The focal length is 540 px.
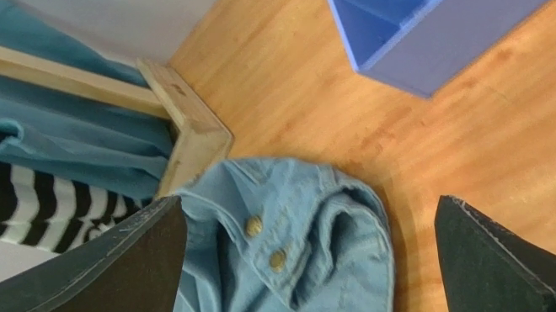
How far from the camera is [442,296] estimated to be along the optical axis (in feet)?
1.120

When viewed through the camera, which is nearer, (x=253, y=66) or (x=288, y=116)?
(x=288, y=116)

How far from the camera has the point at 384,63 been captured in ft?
1.118

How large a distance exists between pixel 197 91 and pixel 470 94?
1.379 feet

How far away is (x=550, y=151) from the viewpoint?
303 mm

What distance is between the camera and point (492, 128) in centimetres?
33.8

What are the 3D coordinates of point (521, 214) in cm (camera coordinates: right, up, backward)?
(14.2, -3.4, -30.9)

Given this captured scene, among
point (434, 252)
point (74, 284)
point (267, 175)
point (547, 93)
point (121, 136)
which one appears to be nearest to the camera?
point (74, 284)

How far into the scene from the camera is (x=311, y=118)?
1.625 ft

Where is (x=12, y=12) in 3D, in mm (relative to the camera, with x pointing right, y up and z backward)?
(-319, 174, -666)

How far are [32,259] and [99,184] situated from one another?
539 mm

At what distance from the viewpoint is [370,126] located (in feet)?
1.409

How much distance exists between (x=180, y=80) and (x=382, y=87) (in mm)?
383

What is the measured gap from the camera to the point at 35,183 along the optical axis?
0.507 meters

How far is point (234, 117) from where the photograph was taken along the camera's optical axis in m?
0.611

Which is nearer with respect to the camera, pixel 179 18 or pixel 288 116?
pixel 288 116

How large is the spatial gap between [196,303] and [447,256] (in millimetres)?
404

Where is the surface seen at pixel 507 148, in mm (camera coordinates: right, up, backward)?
(142, 5, -326)

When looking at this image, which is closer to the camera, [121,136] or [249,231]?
[249,231]

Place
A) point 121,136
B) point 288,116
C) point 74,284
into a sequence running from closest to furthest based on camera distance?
point 74,284 → point 288,116 → point 121,136

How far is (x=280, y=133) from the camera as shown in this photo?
529 mm

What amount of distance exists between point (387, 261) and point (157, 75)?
1.478 ft

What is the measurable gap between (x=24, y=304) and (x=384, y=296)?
298 mm
